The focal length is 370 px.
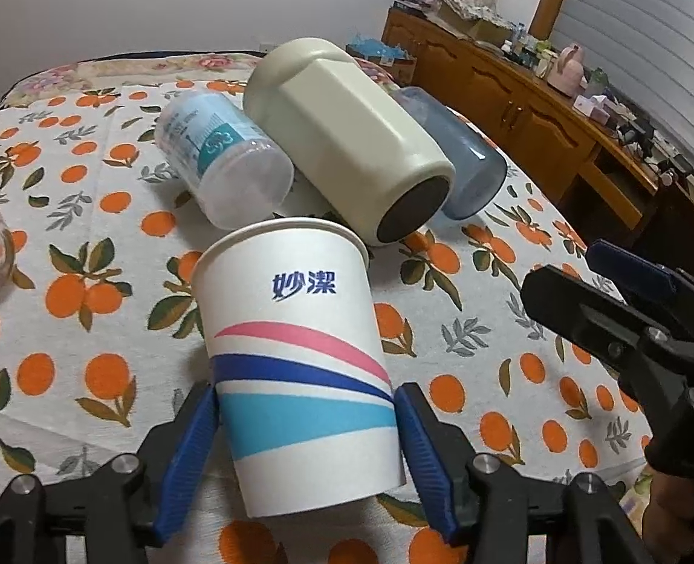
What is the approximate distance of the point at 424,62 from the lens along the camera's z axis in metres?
1.720

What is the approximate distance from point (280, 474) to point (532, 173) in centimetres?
154.2

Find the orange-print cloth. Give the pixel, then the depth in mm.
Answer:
[81, 377], 124 mm

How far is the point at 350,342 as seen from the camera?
0.104 meters

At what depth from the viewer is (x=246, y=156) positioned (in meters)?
0.169

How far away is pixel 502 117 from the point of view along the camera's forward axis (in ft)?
4.571

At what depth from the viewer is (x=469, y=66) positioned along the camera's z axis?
57.98 inches

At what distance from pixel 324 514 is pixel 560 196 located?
144.5cm

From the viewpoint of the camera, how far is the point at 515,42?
148.2 centimetres

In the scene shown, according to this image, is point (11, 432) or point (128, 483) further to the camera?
point (11, 432)

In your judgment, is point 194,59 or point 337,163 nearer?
point 337,163

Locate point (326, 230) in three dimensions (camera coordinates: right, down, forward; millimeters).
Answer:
(-7, -16, 118)

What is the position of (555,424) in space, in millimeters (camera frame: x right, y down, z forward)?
(124, 81, 181)

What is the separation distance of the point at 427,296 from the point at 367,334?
4.36 inches

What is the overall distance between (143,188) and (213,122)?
70 mm

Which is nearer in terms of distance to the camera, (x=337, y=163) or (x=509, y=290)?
(x=337, y=163)

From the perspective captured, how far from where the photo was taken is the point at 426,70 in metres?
1.726

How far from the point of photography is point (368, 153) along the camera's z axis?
18.2 cm
